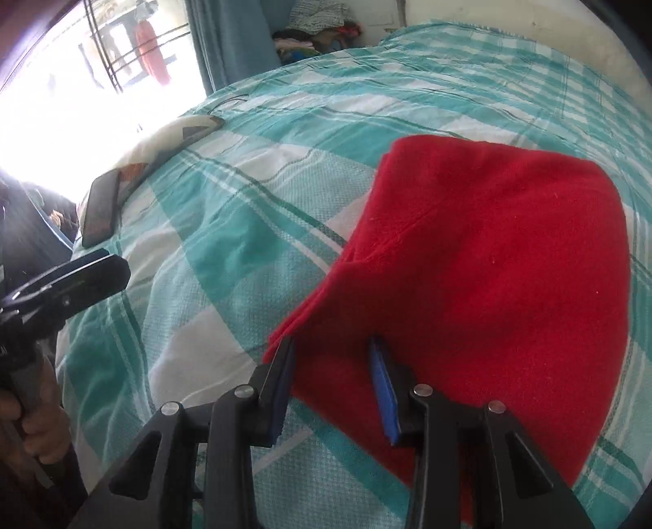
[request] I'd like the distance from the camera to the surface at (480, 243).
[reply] Somewhere near 0.116 meters.
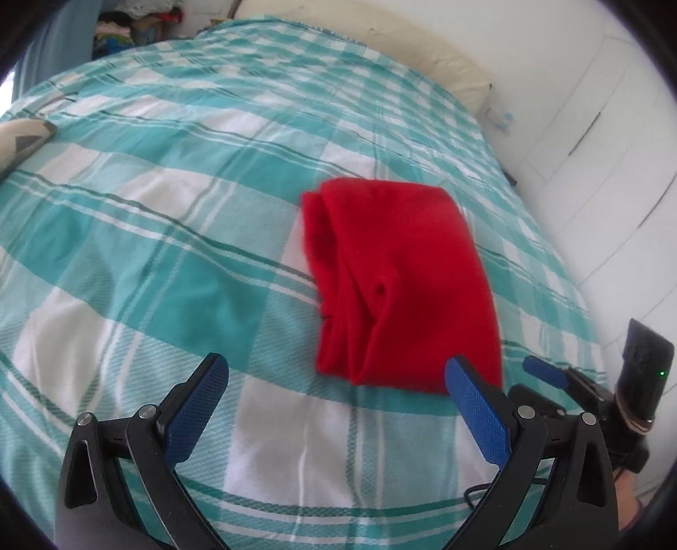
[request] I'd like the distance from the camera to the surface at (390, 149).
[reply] Somewhere near 0.444 meters.
